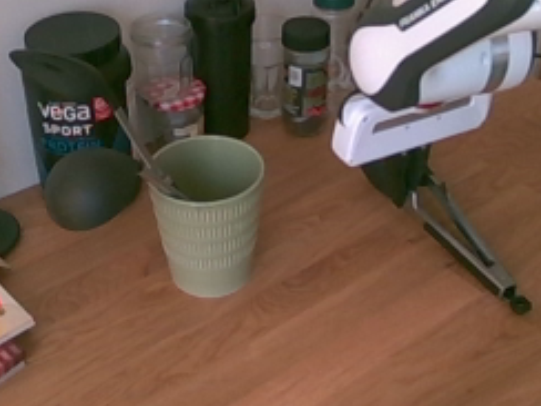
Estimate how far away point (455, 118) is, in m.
1.01
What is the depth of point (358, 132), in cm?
94.7
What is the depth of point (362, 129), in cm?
94.7
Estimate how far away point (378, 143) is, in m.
0.97
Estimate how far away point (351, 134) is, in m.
0.95
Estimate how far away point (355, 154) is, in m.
0.96
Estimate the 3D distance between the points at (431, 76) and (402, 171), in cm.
26.5
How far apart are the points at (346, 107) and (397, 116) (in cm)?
6.5
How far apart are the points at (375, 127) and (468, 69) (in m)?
0.18
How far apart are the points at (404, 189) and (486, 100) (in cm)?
14.1
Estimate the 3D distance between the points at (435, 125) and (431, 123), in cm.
0.9
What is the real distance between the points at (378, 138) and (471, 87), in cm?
17.0
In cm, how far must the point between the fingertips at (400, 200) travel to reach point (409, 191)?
2.4
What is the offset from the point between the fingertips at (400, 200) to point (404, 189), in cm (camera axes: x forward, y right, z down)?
-2.7, 0.0, -1.6
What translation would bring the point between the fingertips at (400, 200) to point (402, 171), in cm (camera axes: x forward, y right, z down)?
-4.6, -0.6, -3.9
